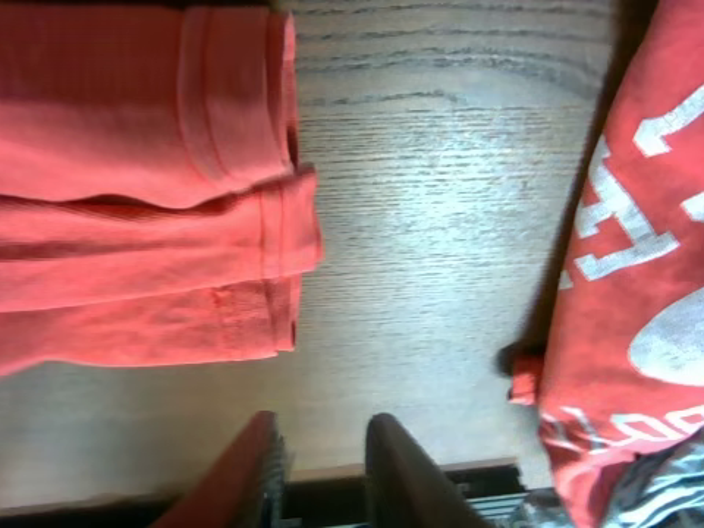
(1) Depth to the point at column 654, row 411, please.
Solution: The point at column 654, row 411 sits about 21.7 cm away.
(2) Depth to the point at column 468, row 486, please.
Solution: The point at column 468, row 486 sits about 38.6 cm away.
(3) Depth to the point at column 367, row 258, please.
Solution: The point at column 367, row 258 sits about 19.1 cm away.
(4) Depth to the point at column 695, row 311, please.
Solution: The point at column 695, row 311 sits about 17.9 cm away.
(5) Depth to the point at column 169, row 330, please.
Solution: The point at column 169, row 330 sits about 17.9 cm away.
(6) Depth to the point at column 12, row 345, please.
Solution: The point at column 12, row 345 sits about 17.0 cm away.
